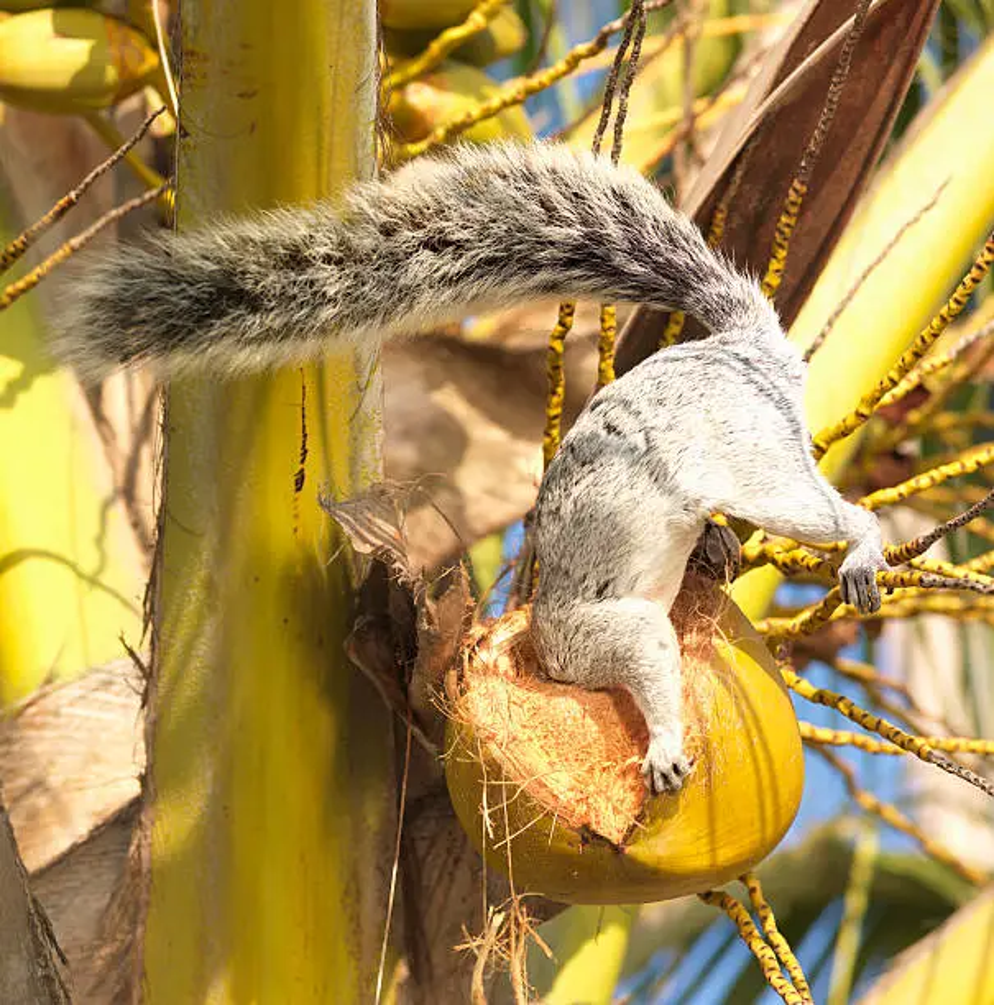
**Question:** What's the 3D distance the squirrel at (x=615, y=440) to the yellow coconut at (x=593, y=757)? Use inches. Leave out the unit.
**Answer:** 6

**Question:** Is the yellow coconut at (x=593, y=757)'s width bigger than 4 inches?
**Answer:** yes

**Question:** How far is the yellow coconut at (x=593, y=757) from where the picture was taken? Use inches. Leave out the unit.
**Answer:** 44

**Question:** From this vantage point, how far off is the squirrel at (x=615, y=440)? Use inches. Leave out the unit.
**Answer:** 44

